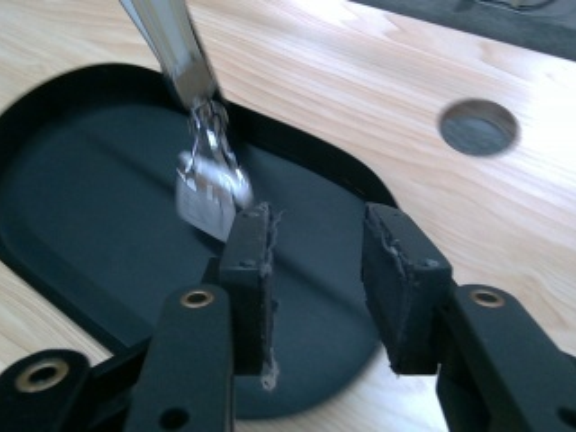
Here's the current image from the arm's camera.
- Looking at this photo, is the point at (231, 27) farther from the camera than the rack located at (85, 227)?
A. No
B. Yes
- B.
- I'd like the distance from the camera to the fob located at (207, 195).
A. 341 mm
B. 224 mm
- B.
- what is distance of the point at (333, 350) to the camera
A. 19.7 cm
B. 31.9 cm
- A.
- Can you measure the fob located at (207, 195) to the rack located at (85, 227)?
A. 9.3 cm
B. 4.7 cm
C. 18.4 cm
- A.
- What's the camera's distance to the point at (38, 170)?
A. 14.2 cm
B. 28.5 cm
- B.
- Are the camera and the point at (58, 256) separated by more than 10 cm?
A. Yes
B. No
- A.
